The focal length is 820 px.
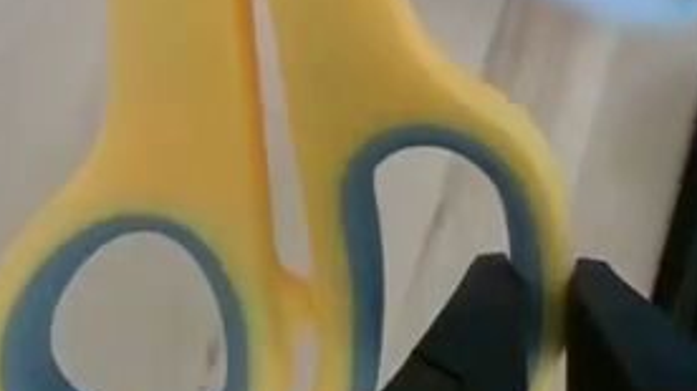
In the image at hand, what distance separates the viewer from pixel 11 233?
20.2cm

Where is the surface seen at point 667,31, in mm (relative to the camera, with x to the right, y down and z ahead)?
(115, -59, 278)

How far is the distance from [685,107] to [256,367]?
22.9 cm

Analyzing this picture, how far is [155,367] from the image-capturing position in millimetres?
216

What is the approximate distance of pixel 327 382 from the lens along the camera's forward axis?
108 millimetres

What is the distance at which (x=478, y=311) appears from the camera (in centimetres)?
8.6

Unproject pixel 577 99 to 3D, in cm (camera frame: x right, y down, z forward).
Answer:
(7.6, -3.2, 26.4)

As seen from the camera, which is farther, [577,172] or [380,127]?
[577,172]

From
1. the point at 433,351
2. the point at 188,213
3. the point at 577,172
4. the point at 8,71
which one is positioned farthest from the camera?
the point at 577,172

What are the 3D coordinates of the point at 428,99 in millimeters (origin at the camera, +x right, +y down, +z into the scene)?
(9, -11, 90)

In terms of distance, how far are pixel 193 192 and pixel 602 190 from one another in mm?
200

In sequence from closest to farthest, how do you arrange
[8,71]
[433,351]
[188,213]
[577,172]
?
[433,351] < [188,213] < [8,71] < [577,172]

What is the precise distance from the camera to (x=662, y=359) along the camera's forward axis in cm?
7.2

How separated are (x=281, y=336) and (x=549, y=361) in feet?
0.112

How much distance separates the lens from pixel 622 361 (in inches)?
2.83

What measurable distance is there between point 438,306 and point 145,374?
0.084 metres

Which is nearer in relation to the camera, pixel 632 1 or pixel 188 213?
pixel 188 213

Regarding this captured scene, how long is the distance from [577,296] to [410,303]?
15.5cm

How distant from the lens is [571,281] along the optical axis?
0.307 feet

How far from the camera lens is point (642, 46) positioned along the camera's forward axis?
274 mm

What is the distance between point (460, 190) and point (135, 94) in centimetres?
16.4

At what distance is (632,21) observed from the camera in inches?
10.67

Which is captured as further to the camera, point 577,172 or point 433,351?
point 577,172
